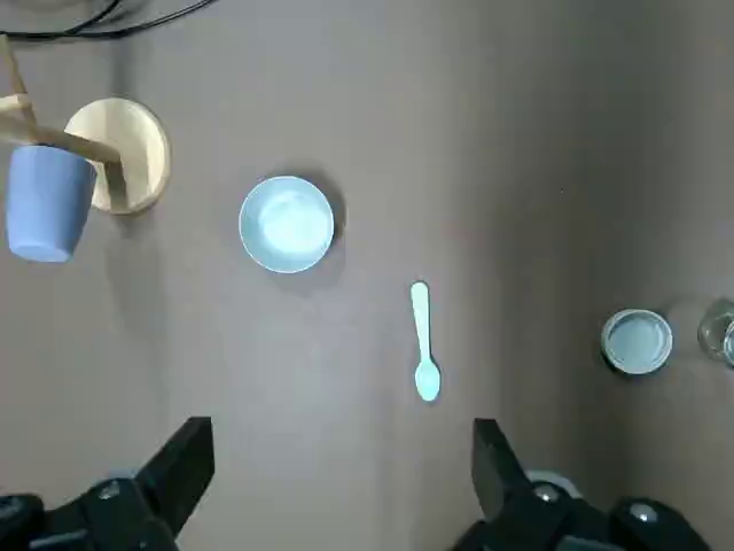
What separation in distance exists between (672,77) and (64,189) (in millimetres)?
716

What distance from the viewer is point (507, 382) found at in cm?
60.1

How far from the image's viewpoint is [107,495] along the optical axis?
0.311ft

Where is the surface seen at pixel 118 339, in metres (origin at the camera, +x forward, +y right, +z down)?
(0.631, -0.357, 0.082)

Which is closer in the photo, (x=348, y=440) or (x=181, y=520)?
(x=181, y=520)

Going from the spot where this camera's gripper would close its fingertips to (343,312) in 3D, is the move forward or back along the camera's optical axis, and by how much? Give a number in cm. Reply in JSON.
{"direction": "forward", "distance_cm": 45.0}

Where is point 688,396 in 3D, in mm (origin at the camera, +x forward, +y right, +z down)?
(587, 426, 153)

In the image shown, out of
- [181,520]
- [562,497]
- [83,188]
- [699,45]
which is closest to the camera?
[562,497]

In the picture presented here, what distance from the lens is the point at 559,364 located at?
59.4 centimetres

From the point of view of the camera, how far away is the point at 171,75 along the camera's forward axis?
1.926ft

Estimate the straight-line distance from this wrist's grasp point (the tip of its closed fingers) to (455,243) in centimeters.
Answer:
45.9

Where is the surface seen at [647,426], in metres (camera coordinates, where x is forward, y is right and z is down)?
(0.595, 0.375, 0.195)

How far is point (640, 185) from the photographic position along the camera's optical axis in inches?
22.19

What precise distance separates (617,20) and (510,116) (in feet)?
0.558

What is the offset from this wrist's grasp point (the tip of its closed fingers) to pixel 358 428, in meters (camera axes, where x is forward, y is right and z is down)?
(0.465, -0.007, 0.154)

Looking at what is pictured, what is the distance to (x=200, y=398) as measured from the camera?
63.1 centimetres

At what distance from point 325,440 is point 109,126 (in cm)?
51.7

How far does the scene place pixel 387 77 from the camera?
57.0 centimetres

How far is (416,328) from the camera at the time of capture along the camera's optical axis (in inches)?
23.69

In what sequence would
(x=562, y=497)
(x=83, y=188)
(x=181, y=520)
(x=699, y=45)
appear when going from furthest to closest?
(x=699, y=45), (x=83, y=188), (x=181, y=520), (x=562, y=497)

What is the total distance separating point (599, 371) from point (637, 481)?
0.165 metres

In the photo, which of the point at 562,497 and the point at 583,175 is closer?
the point at 562,497

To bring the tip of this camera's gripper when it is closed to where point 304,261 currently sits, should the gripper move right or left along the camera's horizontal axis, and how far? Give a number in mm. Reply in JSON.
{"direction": "left", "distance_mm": 76}

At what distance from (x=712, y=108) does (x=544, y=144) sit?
0.207 m

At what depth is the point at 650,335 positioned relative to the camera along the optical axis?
22.59 inches

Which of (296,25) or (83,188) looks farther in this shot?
(296,25)

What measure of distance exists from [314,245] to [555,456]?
43.6 cm
